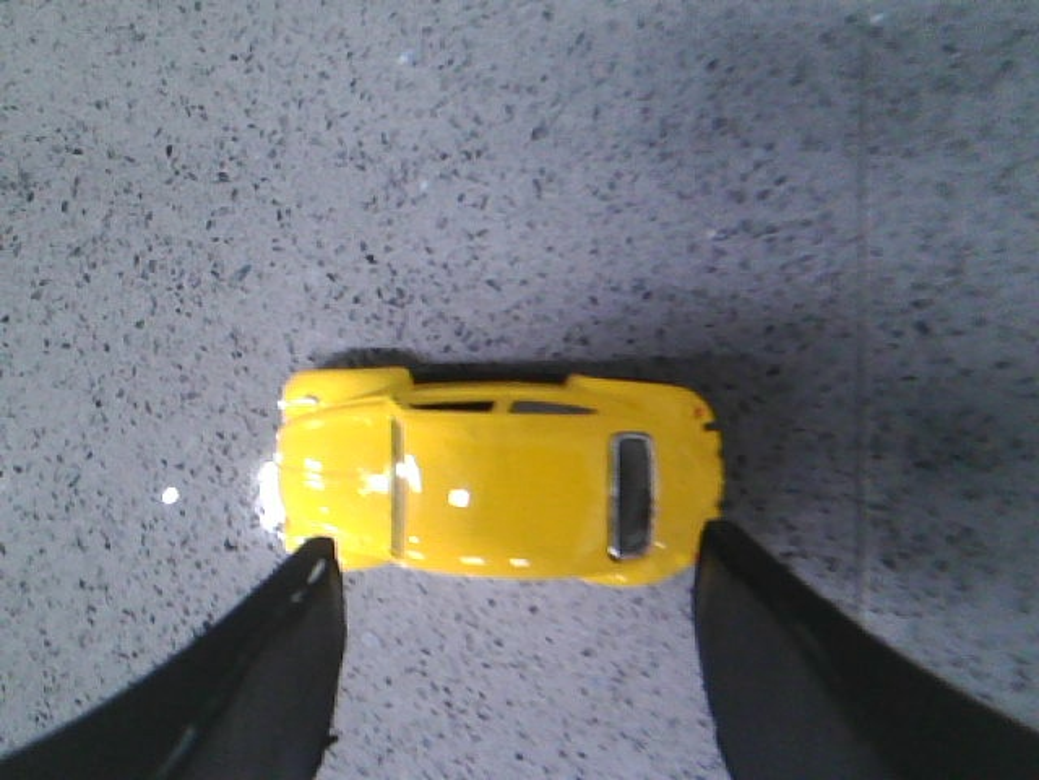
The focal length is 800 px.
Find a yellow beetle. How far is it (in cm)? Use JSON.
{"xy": [586, 478], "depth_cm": 16.3}
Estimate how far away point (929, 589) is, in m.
0.188
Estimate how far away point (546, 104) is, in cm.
19.6
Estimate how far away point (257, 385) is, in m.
0.210
